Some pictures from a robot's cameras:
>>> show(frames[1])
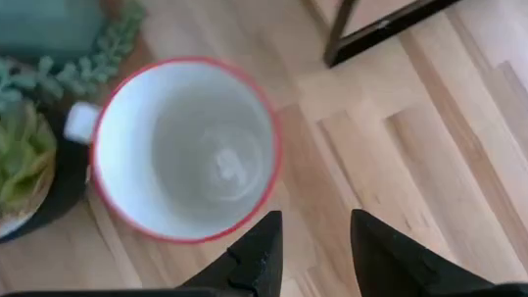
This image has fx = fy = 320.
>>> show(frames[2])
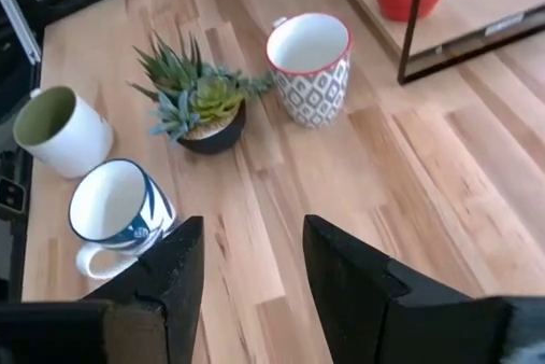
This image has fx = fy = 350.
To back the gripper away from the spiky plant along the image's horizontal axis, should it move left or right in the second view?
right

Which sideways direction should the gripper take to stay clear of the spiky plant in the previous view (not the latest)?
right

